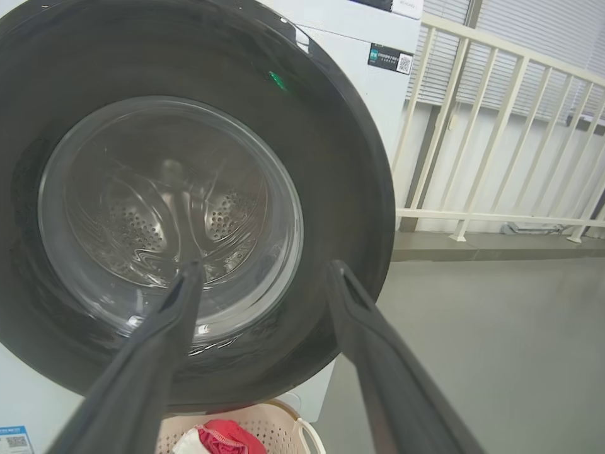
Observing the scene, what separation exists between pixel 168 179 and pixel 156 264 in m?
0.129

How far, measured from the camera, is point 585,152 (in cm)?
166.0

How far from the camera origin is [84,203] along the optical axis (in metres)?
0.358

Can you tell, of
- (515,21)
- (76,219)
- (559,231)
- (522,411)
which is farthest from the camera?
(559,231)

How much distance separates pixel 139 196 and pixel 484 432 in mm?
956

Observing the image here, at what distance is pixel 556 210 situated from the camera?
69.81 inches

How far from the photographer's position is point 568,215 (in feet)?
5.886

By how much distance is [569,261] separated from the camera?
180.2cm

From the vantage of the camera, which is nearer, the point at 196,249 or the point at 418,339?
the point at 196,249

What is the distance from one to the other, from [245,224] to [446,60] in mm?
1306

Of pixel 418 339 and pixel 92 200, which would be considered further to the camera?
pixel 418 339

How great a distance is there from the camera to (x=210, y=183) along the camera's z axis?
426 mm

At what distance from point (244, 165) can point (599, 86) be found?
183.8 centimetres

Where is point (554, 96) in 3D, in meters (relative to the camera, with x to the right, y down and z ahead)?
(1.123, -0.584, 1.475)

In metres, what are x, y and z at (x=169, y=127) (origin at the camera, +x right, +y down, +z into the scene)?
(-0.162, -0.123, 0.363)

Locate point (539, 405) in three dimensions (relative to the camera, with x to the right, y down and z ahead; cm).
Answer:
(70.7, 53.1, 93.6)

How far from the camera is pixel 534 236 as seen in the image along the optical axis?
6.030ft

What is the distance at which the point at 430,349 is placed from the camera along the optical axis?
1.061 metres

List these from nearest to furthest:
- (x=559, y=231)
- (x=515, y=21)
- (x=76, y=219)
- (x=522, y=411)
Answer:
(x=76, y=219), (x=522, y=411), (x=515, y=21), (x=559, y=231)

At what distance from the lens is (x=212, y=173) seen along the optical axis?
1.377 ft

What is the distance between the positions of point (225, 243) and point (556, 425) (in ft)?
3.501

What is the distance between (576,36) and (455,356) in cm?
146.3

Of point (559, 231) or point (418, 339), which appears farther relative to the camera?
point (559, 231)
